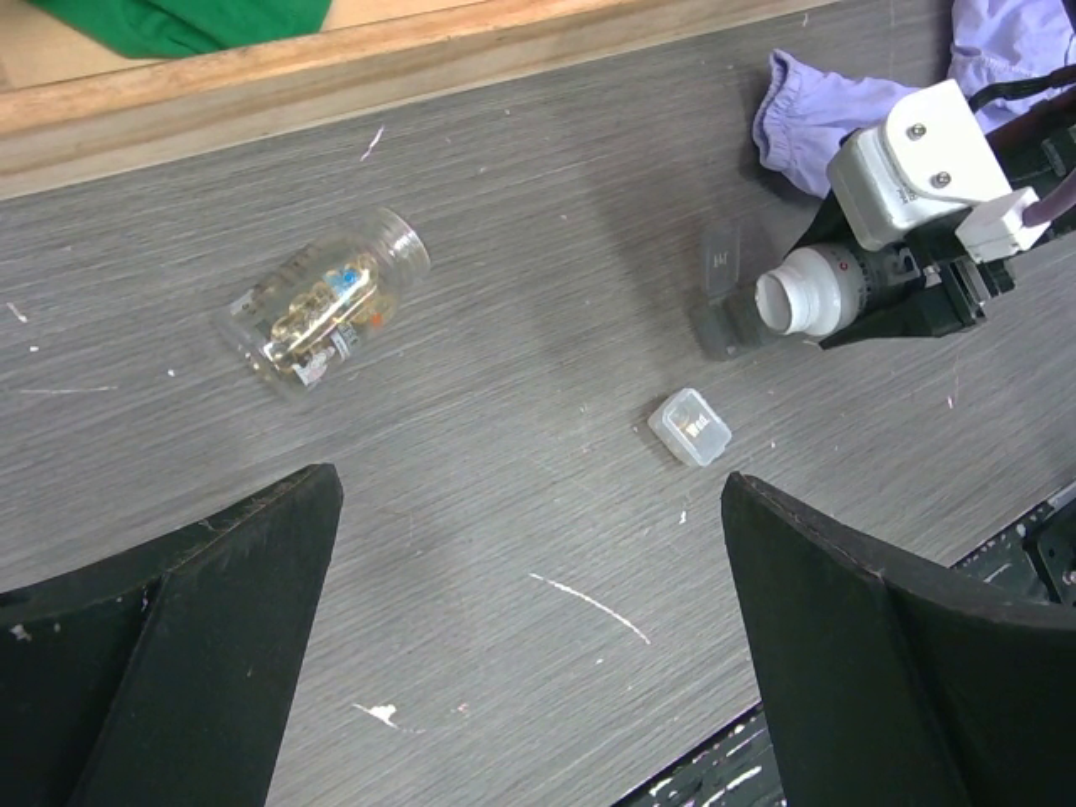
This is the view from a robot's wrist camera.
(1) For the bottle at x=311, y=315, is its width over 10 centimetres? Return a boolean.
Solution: False
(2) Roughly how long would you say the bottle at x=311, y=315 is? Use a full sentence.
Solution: Tip to tip, the bottle at x=311, y=315 measures about 9 centimetres.
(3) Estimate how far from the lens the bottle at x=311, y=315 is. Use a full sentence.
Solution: Measured from the camera, the bottle at x=311, y=315 is 28 centimetres away.
